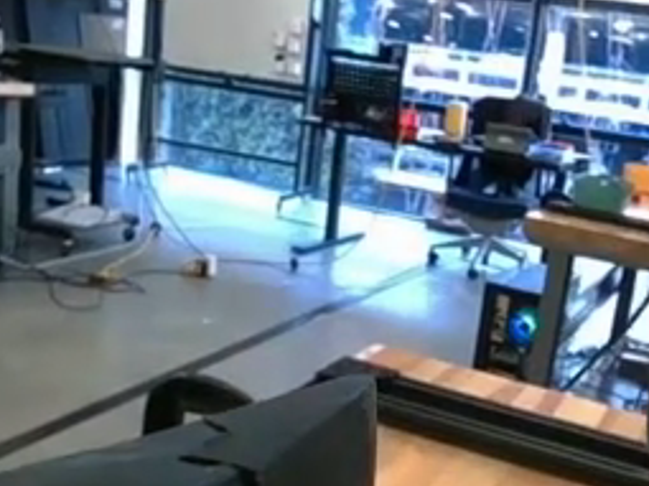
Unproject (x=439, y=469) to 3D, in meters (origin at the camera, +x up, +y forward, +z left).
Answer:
(-0.185, 0.661, -0.094)

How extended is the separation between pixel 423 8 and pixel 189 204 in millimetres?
1805

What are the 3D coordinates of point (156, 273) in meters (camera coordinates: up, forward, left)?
(-0.148, 4.027, 0.775)

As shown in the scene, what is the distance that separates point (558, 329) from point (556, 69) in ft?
8.516

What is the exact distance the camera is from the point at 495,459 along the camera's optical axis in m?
0.688

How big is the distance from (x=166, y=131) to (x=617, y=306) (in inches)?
133.83

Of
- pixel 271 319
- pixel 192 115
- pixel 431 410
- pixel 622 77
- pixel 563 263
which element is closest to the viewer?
pixel 431 410

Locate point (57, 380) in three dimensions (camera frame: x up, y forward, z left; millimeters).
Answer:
(-445, 2776, 848)

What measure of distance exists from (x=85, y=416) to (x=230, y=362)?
630mm

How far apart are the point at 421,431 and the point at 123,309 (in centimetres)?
293.8

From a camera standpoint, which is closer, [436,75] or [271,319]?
[271,319]

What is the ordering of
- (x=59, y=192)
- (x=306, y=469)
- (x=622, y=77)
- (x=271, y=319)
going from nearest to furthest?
1. (x=306, y=469)
2. (x=271, y=319)
3. (x=622, y=77)
4. (x=59, y=192)

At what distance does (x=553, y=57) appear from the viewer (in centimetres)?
430.5

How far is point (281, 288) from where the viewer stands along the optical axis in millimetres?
3971

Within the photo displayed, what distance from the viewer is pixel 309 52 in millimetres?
4821

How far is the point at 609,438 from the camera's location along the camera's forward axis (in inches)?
27.94

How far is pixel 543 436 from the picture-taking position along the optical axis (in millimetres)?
707

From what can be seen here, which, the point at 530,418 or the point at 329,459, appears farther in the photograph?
the point at 530,418

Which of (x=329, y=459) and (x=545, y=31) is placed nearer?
(x=329, y=459)

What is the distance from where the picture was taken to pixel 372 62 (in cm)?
422.3

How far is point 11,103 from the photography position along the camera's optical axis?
3.788 metres

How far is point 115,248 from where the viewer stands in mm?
4115

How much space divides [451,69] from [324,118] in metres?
0.807
